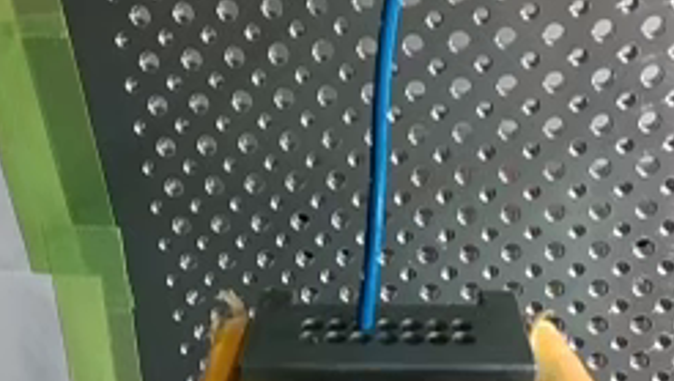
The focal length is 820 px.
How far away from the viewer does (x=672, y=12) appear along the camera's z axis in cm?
33.9

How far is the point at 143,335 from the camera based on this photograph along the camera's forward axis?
434mm

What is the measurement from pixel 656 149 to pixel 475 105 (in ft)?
0.267

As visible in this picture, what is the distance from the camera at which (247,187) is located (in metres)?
0.397

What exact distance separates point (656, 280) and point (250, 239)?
7.66 inches

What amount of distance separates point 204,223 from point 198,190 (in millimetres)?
17

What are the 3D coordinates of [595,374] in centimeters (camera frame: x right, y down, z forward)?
(12.9, 9.1, 40.2)

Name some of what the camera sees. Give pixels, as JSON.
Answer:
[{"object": "connector", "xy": [387, 368]}, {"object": "blue cable", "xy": [379, 132]}]

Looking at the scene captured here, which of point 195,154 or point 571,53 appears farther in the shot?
point 195,154

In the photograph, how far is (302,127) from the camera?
38.1cm

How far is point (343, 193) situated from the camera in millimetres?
388

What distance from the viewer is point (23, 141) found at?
1.328ft

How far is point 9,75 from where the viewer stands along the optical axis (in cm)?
39.4

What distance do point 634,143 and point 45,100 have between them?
27.0 centimetres

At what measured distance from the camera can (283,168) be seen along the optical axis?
38.9 cm

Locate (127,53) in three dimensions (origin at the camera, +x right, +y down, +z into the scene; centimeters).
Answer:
(-9.4, -6.1, 38.1)

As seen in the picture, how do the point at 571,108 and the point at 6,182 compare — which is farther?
the point at 6,182

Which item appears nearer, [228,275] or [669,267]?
[669,267]
